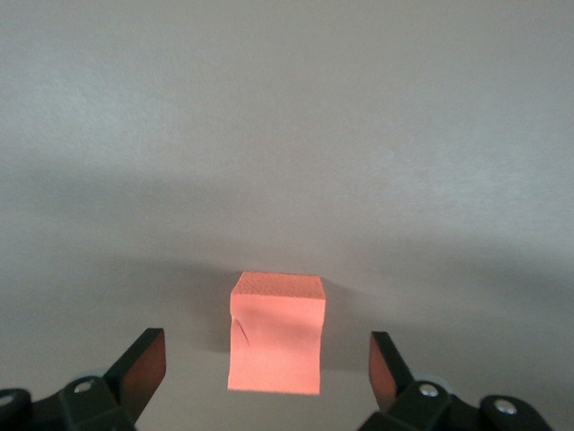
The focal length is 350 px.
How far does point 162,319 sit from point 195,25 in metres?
0.221

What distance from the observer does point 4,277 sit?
27.0 cm

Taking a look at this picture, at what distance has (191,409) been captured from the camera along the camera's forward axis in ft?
0.912

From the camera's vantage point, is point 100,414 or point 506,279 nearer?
point 100,414

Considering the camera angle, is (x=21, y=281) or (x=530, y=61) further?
(x=21, y=281)

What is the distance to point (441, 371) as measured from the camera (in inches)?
10.68

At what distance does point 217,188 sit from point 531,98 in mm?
238

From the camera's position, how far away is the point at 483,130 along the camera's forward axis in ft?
0.829

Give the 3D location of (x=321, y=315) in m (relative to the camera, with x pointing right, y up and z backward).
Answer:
(0.019, -0.059, -0.212)

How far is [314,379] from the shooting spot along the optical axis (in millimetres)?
216

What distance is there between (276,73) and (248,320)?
0.172 metres

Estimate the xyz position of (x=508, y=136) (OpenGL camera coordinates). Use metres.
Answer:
(0.160, 0.061, -0.253)

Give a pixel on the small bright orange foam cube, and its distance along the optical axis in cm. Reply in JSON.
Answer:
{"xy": [276, 333], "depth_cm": 21.3}

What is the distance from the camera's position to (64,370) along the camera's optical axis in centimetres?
27.7

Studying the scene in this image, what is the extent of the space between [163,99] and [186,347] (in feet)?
0.626

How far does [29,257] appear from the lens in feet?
0.879

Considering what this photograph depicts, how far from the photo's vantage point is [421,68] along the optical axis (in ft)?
0.816

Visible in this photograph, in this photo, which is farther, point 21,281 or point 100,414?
point 21,281
